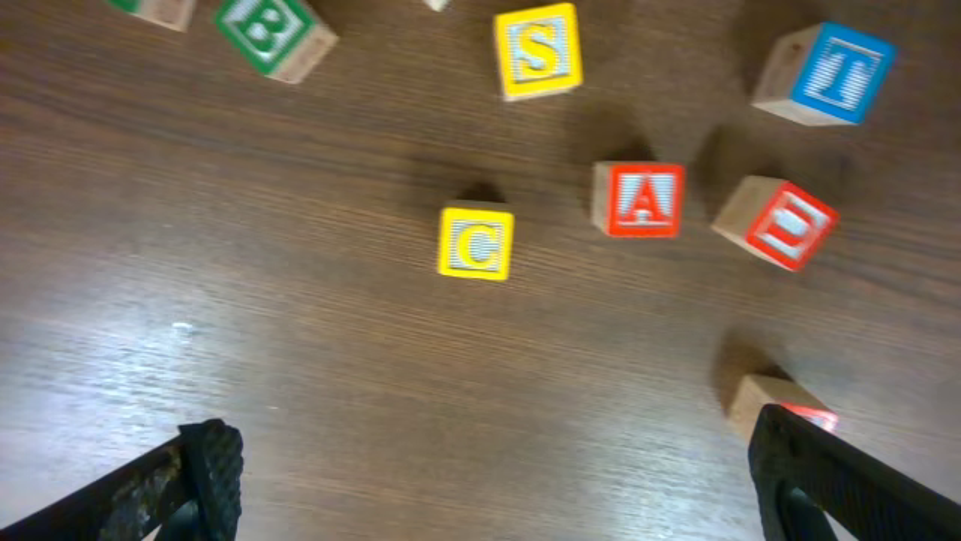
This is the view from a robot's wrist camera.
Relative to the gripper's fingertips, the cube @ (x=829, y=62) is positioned 135mm to the right, 63mm up and 132mm forward.
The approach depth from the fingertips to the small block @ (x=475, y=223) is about 124mm.
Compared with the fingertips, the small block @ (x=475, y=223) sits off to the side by 2mm to the left.
